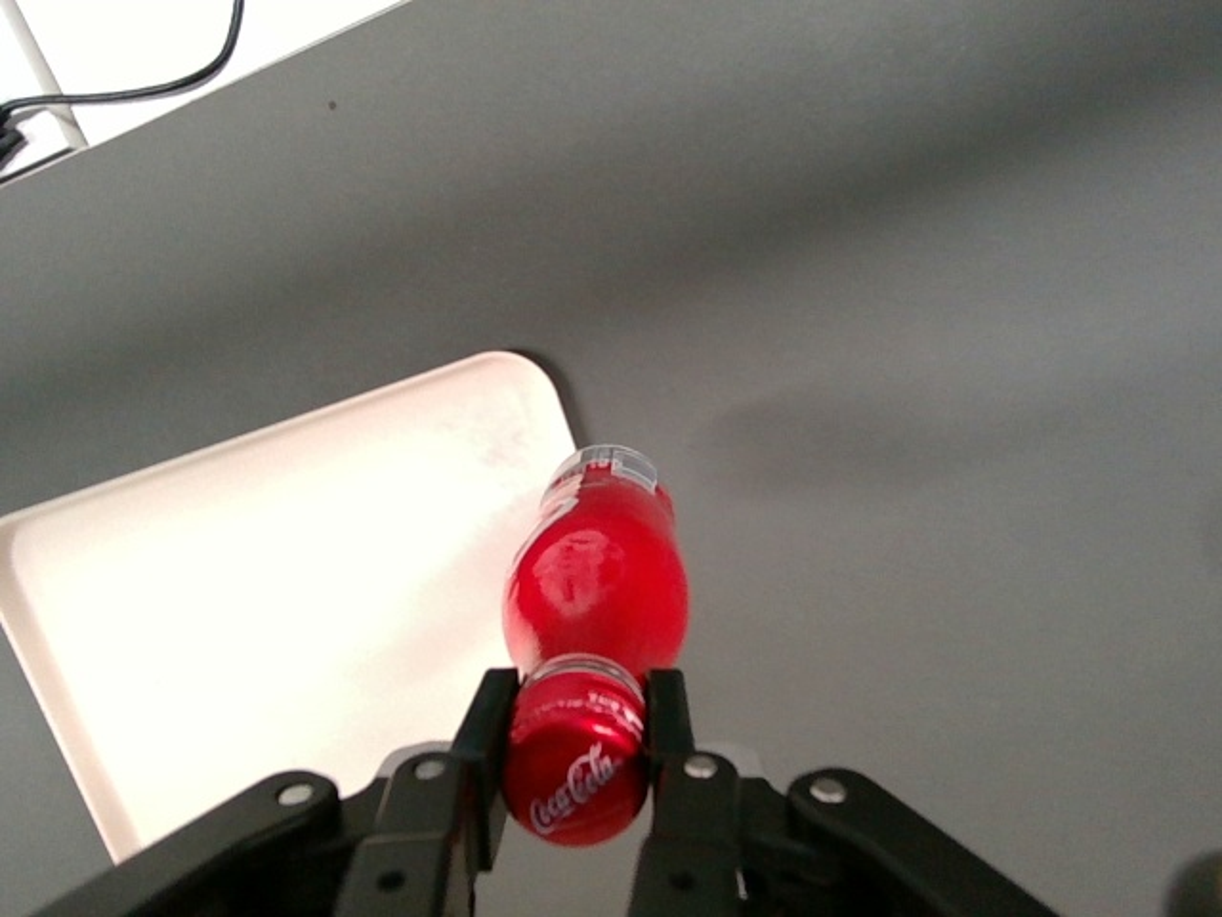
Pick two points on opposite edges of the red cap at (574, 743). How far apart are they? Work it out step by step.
Physical span ≈ 3.3 cm
Endpoints: (574, 654), (574, 845)
Span in the image = 845 - 654 = 191 px
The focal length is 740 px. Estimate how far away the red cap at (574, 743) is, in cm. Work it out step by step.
Depth = focal length * physical span / span in the image = 740 * 3.3 / 191 = 12.8 cm
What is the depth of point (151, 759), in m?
0.472
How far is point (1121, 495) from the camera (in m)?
0.425
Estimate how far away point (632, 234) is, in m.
0.410
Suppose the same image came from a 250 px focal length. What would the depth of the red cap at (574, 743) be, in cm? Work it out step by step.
Depth = focal length * physical span / span in the image = 250 * 3.3 / 191 = 4.3 cm
